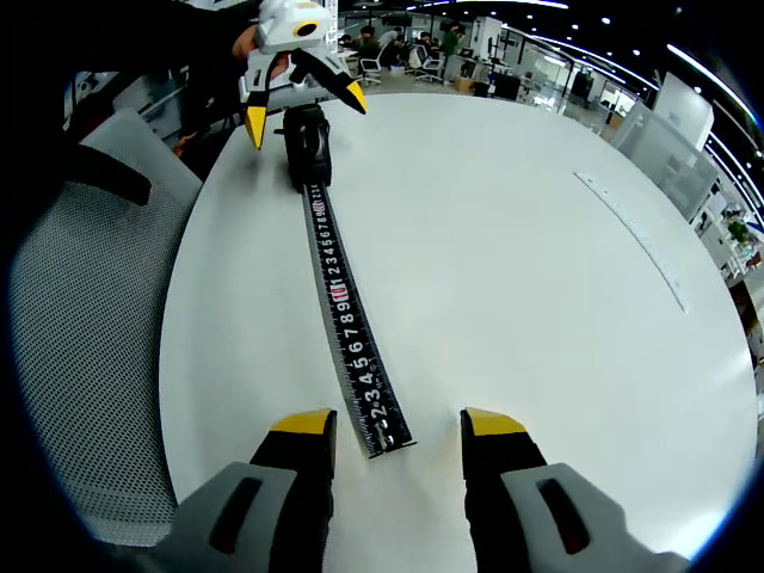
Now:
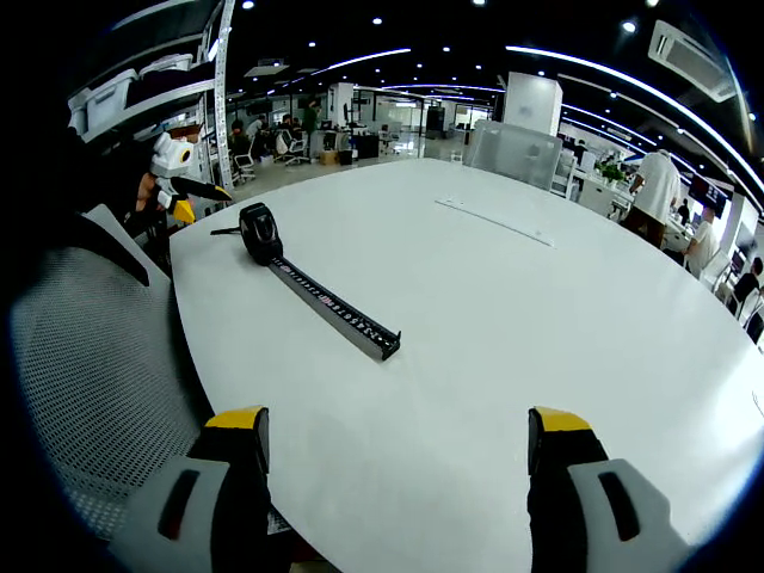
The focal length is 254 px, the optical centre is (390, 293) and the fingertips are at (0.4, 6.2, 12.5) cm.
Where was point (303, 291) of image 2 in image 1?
[315, 245]
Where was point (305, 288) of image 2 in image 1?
[319, 240]
